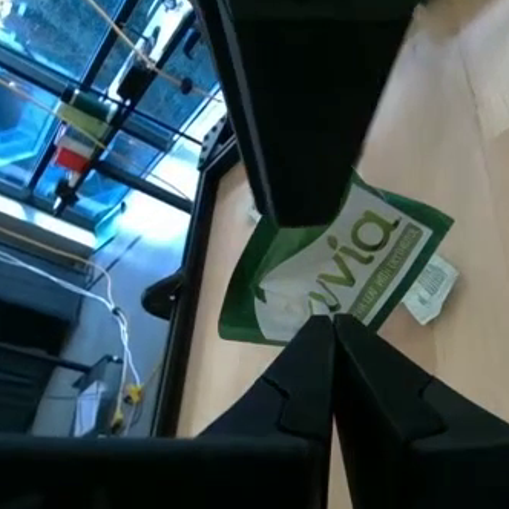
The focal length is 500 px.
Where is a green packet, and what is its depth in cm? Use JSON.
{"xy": [338, 269], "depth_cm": 12.3}
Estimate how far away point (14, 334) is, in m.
3.900
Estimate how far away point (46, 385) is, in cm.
332.3
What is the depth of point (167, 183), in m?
3.404
